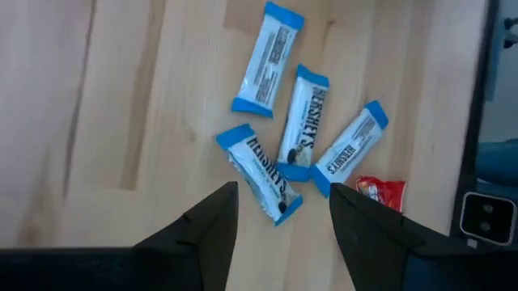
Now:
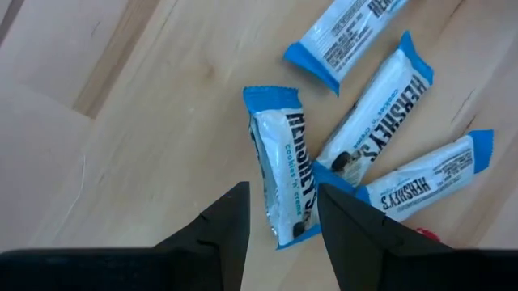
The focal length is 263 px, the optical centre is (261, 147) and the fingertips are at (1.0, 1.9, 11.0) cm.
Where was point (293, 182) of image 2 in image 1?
[266, 179]
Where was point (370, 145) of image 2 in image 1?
[306, 139]
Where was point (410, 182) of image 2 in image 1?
[342, 150]
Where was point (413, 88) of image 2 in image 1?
[316, 95]
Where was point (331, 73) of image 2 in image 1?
[264, 106]
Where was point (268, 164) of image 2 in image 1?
[247, 175]
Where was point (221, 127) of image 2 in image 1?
[211, 165]
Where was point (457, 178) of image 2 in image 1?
[370, 136]
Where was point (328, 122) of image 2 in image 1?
[275, 135]
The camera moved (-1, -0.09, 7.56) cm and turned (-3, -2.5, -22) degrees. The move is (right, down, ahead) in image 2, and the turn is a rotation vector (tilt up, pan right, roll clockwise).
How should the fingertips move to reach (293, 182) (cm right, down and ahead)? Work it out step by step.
In image 1: (266, 179)
Lens distortion: small
With the camera's turn undone = (266, 179) rotated by (3, 2.5, 22) degrees = (267, 167)
Disparity in x = 267 - 293 = -26 px
Pixels from centre = 267 - 261 = 6 px
Depth = (focal length * move right - pixels from centre * move ahead) / disparity = (263 * (-1) - 6 * 7.56) / (-26) = (-263 - 45.36) / (-26) = -308.36 / (-26) = 11.9 cm
Right of the camera = (x - centre x) * depth / focal length = (293 - 261) * 11.9 / 263 = 1.4 cm
Down from the camera = (y - centre y) * depth / focal length = (182 - 147) * 11.9 / 263 = 1.6 cm
Offset = (right, down, depth) - fingertips = (1.4, 1.6, 11.9) - (1.0, 1.9, 11.0) = (0.4, -0.3, 0.9) cm
Between the fingers? maybe
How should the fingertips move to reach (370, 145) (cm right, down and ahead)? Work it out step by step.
In image 1: (306, 139)
Lens distortion: small
With the camera's turn undone = (306, 139) rotated by (3, 2.5, 22) degrees = (320, 145)
Disparity in x = 320 - 370 = -50 px
Pixels from centre = 320 - 261 = 59 px
Depth = (focal length * move right - pixels from centre * move ahead) / disparity = (263 * (-1) - 59 * 7.56) / (-50) = (-263 - 446.04) / (-50) = -709.04 / (-50) = 14.2 cm
Right of the camera = (x - centre x) * depth / focal length = (370 - 261) * 14.2 / 263 = 5.9 cm
Down from the camera = (y - centre y) * depth / focal length = (145 - 147) * 14.2 / 263 = -0.1 cm
Offset = (right, down, depth) - fingertips = (5.9, -0.1, 14.2) - (1.0, 1.9, 11.0) = (4.9, -2.0, 3.2) cm
Between the fingers? no
